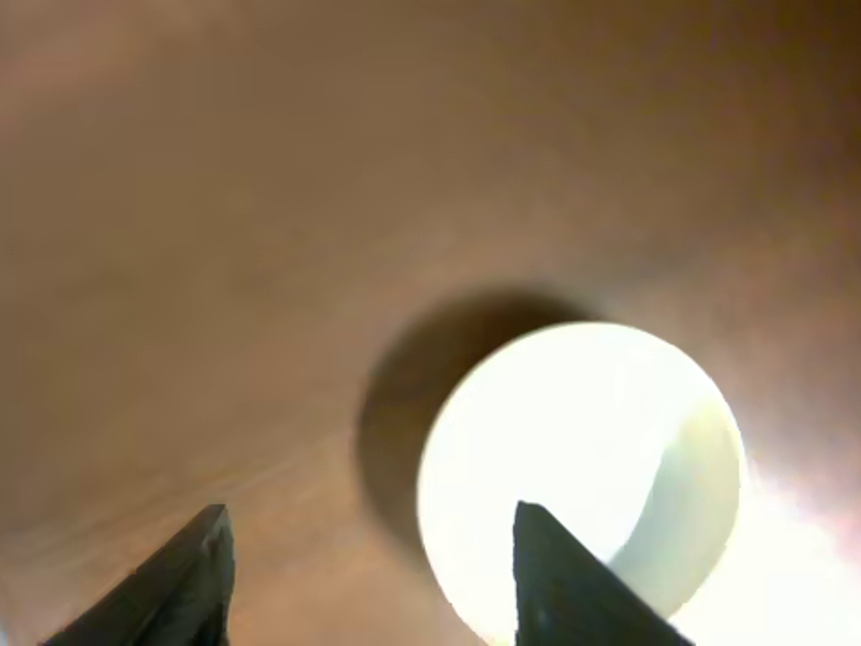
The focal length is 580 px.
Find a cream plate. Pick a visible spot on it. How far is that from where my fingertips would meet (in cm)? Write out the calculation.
Where the fingertips would meet: at (359, 534), depth ~ 9.5 cm
Cream plate: at (582, 485), depth ~ 39.1 cm
Forward = object depth - fingertip depth = 39.1 - 9.5 = 29.6 cm
Right of the fingertips ~ 14.9 cm
Down from the fingertips ~ 7.6 cm
Straight-line distance = sqrt(forward**2 + right**2 + down**2) = sqrt(29.6**2 + 14.9**2 + 7.6**2) = 34.0 cm
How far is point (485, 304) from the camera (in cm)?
38.4
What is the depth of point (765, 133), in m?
0.396
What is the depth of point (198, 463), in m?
0.373
